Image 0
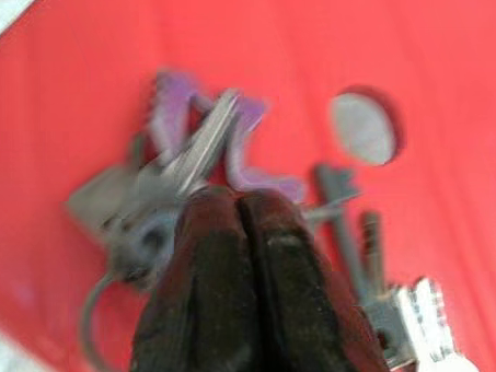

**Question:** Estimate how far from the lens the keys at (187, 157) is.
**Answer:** 0.14 m

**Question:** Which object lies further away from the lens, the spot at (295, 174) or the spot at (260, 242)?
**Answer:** The spot at (295, 174)

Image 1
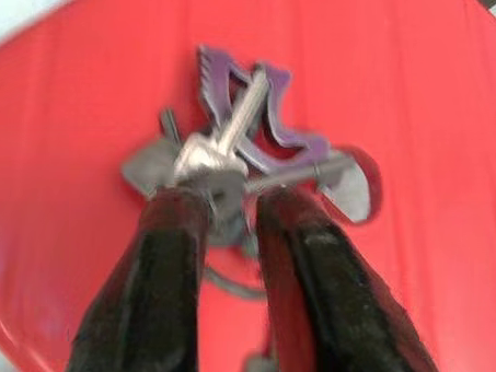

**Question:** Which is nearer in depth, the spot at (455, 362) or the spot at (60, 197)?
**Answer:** The spot at (60, 197)

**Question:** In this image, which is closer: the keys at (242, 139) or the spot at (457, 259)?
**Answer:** The keys at (242, 139)

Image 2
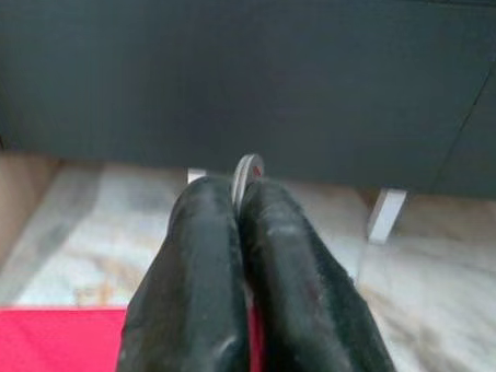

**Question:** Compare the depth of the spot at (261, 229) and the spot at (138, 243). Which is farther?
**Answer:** The spot at (138, 243)

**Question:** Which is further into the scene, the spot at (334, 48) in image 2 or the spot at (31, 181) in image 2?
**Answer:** The spot at (31, 181) in image 2

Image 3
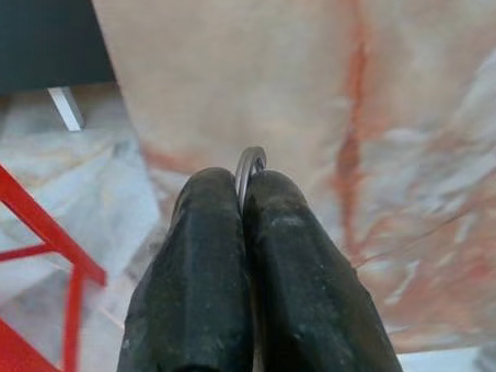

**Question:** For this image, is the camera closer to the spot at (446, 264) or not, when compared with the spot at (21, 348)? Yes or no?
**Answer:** Yes

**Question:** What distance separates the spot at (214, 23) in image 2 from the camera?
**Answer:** 0.60 m

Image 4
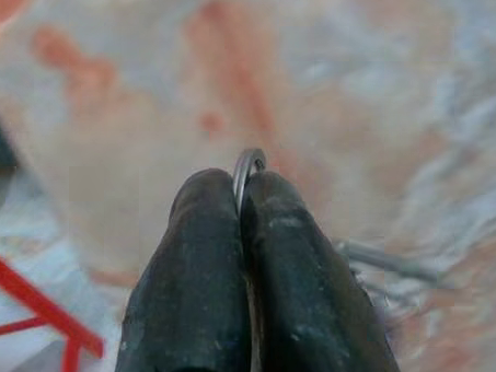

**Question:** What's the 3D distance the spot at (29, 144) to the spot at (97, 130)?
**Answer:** 0.04 m

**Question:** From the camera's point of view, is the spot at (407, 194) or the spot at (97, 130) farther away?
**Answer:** The spot at (407, 194)

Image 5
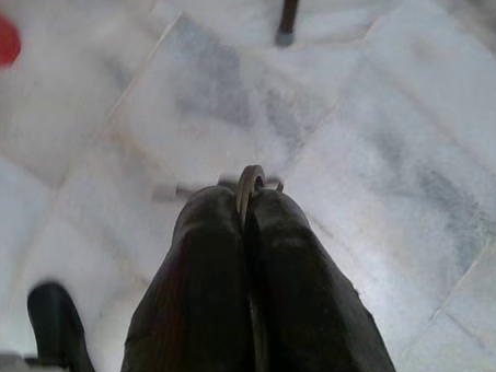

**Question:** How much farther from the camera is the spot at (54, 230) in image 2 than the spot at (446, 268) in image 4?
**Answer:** 0.61 m

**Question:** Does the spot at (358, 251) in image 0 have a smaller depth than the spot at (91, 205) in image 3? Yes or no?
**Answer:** Yes

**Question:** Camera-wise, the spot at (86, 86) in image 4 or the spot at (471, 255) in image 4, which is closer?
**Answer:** The spot at (86, 86) in image 4

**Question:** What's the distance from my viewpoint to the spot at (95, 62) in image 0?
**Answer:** 0.15 m

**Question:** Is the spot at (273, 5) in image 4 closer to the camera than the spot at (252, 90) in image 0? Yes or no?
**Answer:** No

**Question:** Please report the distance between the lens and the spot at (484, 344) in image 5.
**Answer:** 0.65 m

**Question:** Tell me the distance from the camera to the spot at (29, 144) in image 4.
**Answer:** 0.22 m

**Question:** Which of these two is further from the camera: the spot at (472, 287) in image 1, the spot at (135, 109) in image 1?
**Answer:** The spot at (472, 287) in image 1

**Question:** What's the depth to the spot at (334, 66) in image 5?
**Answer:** 0.65 m

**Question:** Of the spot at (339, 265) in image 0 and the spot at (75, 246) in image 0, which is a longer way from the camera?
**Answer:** The spot at (339, 265) in image 0

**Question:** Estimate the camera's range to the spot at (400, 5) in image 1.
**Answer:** 0.21 m

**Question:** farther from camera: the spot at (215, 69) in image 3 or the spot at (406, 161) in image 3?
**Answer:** The spot at (406, 161) in image 3

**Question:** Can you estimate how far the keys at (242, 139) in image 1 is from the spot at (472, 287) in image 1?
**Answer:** 0.11 m

